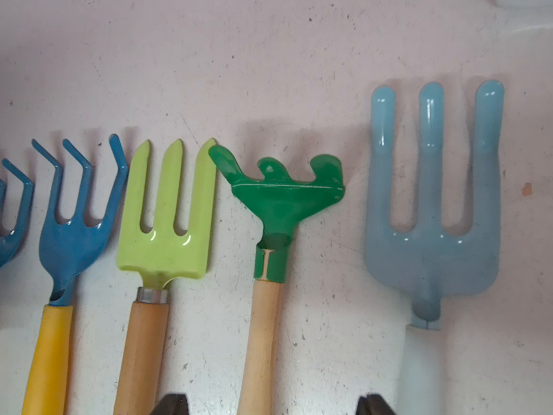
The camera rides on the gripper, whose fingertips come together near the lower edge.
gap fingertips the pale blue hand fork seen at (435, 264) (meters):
0.11
